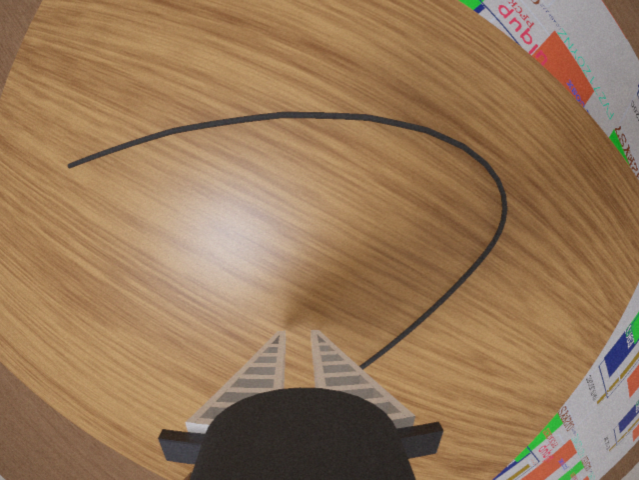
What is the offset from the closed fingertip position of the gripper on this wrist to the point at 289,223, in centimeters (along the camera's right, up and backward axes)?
(-0.5, 6.3, 0.4)

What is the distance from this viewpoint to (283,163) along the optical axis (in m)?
0.17

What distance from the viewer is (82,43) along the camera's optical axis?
14.3 cm

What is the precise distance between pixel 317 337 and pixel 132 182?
140mm

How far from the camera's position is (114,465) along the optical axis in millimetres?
1287

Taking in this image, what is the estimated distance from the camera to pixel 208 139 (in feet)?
0.53

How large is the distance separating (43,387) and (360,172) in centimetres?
33.8

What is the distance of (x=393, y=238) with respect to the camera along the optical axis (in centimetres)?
17.6

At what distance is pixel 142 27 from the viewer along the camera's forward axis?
5.68 inches

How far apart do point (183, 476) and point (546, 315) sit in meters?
0.34

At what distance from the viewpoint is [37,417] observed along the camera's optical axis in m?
1.23

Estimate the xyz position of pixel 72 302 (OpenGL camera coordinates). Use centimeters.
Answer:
(-18.0, -4.7, -18.1)

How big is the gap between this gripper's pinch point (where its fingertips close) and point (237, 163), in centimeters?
10.1

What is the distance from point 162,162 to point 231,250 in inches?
2.58

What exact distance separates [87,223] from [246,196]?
0.11 m

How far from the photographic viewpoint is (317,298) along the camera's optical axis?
0.18 meters

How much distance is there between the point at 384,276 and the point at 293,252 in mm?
54

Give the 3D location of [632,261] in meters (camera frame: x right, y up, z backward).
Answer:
(0.278, -0.018, -0.185)

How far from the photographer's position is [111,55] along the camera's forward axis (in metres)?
0.15

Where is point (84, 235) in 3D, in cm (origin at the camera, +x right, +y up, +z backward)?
(-15.5, 0.3, -17.1)
